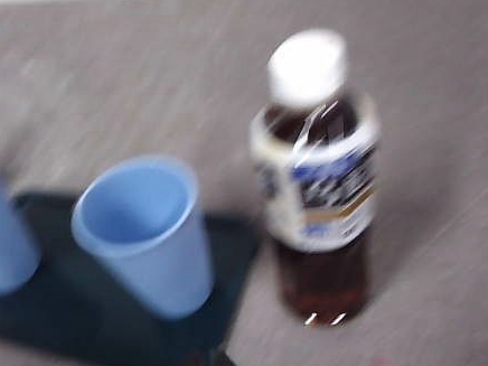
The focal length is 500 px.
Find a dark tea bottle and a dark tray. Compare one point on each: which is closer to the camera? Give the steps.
Dark tea bottle: at (312, 140), depth ≈ 24.0 cm
Dark tray: at (72, 311), depth ≈ 42.2 cm
Comparison: 24.0 < 42.2
Closer to the camera: dark tea bottle
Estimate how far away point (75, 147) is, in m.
0.56
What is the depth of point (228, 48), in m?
0.61
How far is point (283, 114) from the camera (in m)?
0.25
